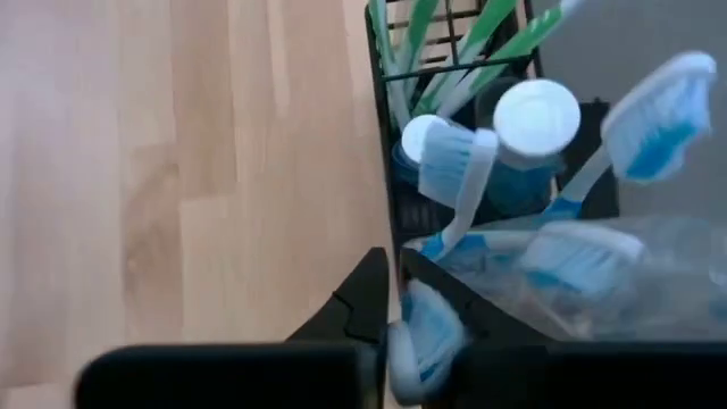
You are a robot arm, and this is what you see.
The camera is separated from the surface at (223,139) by 28.3 centimeters.
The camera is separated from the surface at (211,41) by 29.4 centimeters.
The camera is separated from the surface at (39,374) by 27.4 centimeters.
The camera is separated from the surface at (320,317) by 6.5 centimeters.
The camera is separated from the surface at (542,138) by 10.9 centimeters.
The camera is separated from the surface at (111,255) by 28.1 centimeters.
